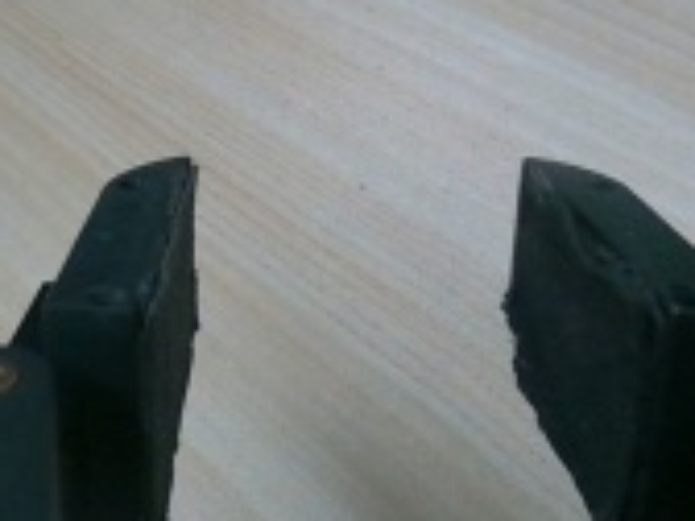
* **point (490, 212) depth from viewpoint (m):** 0.163
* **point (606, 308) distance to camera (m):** 0.079
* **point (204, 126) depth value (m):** 0.186
